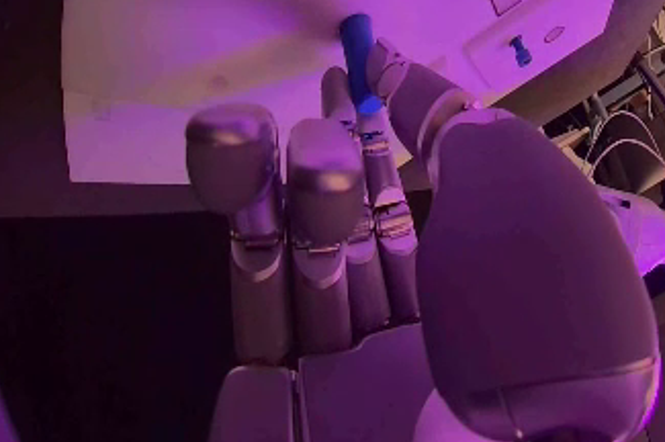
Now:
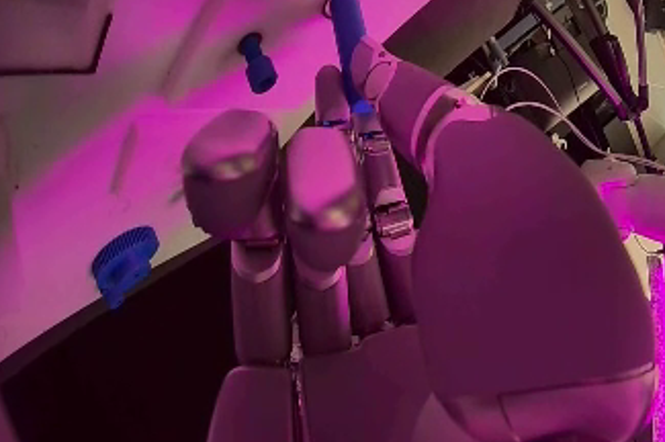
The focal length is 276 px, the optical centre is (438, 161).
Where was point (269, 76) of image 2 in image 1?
[530, 58]
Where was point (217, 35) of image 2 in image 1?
[508, 28]
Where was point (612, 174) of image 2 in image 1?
out of view
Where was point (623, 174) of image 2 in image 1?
out of view
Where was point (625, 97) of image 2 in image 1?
out of view
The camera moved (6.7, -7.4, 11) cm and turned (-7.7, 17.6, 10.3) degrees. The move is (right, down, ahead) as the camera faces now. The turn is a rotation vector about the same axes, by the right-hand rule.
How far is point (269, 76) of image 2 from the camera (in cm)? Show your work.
In image 1: (530, 58)
Lens distortion: too large to triangulate
Estimated depth ≈ 10.3 cm
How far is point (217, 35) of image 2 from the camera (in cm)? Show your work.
In image 1: (508, 28)
Lens distortion: too large to triangulate
Estimated depth ≈ 8.9 cm
